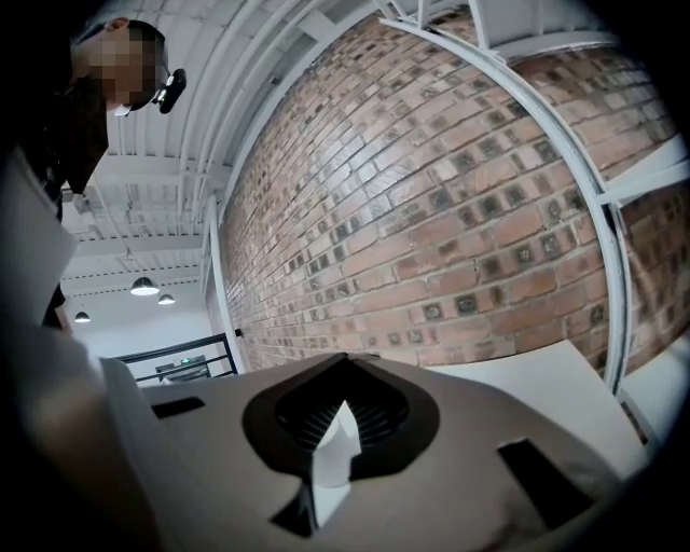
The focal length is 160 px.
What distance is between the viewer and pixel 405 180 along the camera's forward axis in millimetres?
376

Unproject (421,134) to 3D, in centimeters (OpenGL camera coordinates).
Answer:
(19.7, 36.8, -32.7)

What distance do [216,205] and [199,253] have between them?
1894mm

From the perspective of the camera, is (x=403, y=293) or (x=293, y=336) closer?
(x=403, y=293)

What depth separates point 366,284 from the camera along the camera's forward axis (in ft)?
1.60

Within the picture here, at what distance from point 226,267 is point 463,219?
7.265 feet

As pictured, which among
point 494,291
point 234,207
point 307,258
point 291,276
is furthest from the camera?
point 234,207

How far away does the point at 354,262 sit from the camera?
510 mm

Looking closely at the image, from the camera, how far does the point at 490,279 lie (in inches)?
11.11

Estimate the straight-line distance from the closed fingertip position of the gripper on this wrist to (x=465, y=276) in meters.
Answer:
0.35

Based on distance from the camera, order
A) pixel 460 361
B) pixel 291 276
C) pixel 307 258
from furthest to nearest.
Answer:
pixel 291 276 → pixel 307 258 → pixel 460 361

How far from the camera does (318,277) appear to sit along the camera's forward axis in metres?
0.63

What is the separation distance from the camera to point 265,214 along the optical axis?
89.2 centimetres

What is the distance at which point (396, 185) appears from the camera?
0.40 meters

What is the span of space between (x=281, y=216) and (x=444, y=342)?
2.776 ft

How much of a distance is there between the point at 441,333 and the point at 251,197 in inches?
53.64

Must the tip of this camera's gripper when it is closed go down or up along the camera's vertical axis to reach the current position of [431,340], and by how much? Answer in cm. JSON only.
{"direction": "down", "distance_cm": 11.7}

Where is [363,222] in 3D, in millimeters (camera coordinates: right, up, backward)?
(53, 154, -472)

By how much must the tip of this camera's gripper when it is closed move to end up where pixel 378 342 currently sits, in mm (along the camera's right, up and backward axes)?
(108, -158, -369)

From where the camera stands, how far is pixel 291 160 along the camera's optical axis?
69.1 cm

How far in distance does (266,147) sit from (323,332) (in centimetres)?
120.6

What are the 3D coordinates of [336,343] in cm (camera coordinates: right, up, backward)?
(-3.5, -26.5, -59.5)

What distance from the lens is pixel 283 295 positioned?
0.83 m

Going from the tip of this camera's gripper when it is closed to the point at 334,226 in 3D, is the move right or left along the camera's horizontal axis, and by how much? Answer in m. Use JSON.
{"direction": "left", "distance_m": 0.032}

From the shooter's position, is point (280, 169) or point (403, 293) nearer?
point (403, 293)

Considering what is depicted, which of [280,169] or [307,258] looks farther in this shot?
[280,169]

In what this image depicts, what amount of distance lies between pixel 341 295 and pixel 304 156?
2.058ft
